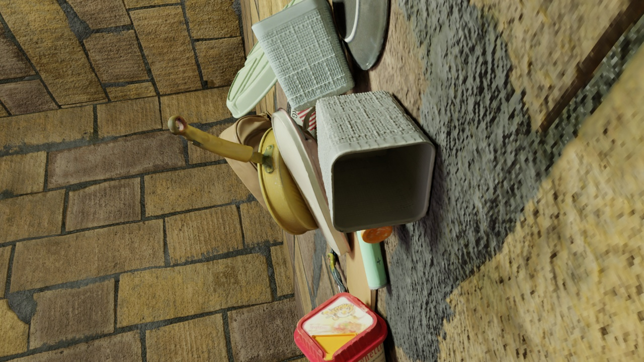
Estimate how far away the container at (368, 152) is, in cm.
44.2
